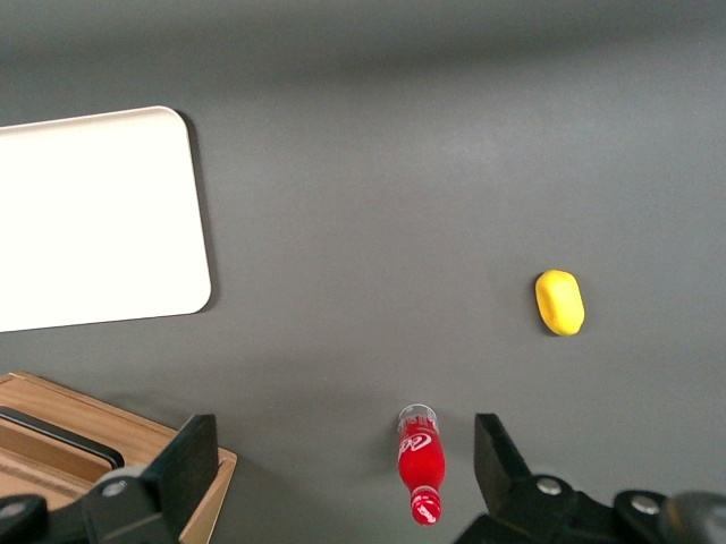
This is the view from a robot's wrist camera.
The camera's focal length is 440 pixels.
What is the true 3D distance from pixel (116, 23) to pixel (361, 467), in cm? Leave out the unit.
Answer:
66.6
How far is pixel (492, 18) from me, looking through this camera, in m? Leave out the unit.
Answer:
0.530
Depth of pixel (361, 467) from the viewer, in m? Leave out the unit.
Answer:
0.602
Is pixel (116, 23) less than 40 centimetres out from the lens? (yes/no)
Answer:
No
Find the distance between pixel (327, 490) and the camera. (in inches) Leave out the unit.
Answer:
23.9
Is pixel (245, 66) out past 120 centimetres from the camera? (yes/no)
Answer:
No
